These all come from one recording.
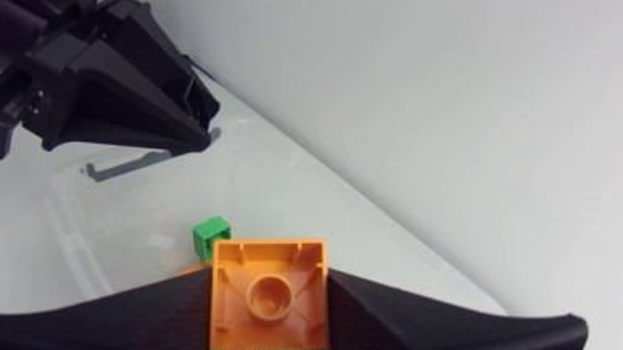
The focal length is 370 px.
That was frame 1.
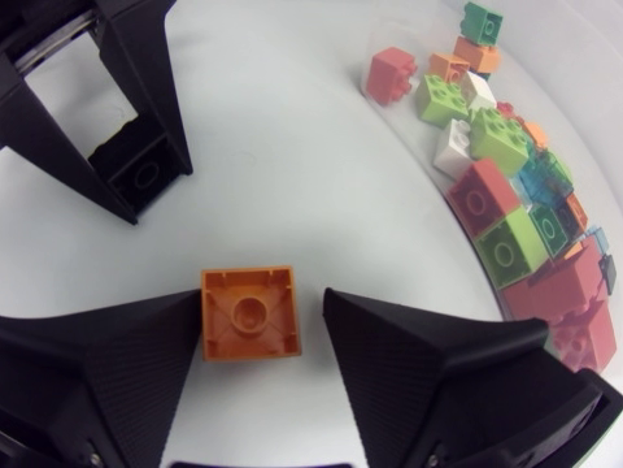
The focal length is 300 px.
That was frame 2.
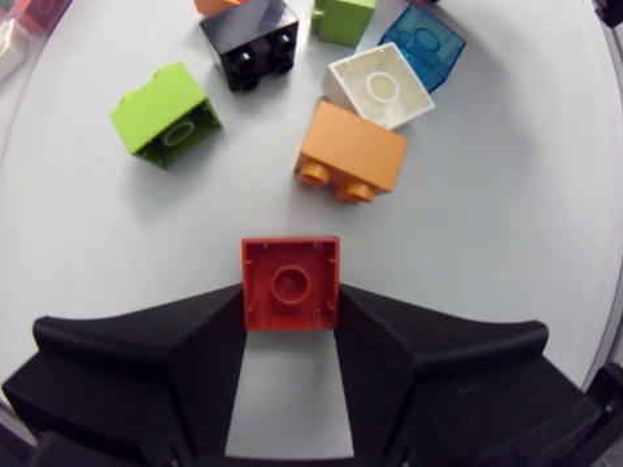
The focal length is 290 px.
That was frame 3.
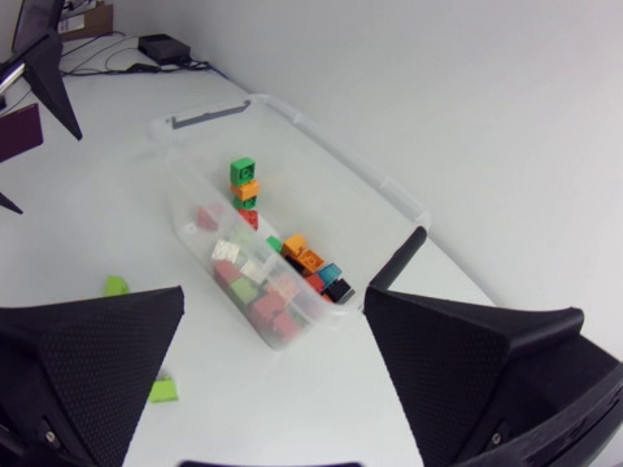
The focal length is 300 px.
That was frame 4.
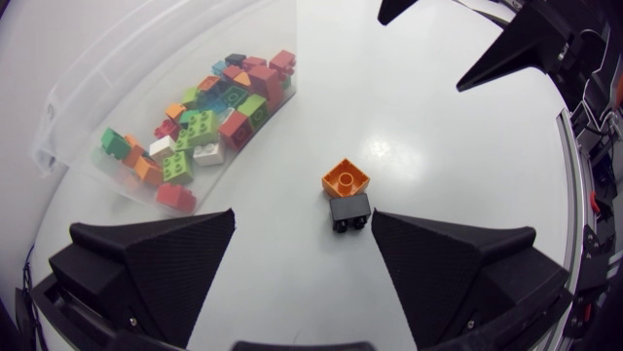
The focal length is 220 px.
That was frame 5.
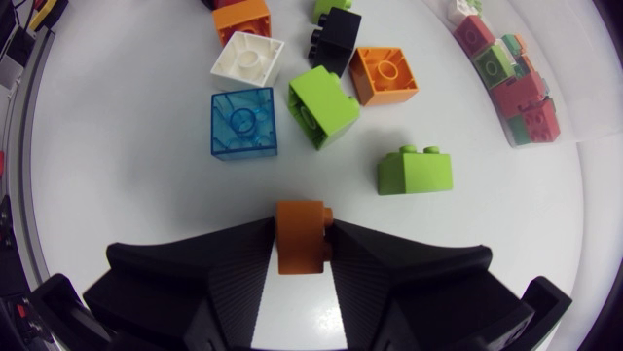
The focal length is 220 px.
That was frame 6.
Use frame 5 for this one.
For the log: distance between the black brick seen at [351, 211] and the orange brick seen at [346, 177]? About 3.9 centimeters
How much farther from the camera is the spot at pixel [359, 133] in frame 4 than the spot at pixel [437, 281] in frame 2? 46.4 centimeters
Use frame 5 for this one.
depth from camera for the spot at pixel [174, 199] About 17.8 centimeters
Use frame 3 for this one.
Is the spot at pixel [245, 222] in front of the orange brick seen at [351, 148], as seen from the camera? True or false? False
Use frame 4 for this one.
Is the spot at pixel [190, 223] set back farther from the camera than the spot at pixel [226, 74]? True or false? False
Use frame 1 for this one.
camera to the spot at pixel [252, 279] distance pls About 9.9 centimeters
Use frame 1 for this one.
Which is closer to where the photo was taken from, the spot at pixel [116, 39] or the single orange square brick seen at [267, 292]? The single orange square brick seen at [267, 292]
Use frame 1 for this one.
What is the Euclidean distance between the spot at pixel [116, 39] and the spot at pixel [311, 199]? About 39.6 centimeters
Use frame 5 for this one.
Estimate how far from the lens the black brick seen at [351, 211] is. About 16.9 centimeters
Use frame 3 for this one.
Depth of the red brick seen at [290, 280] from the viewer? About 9.1 centimeters
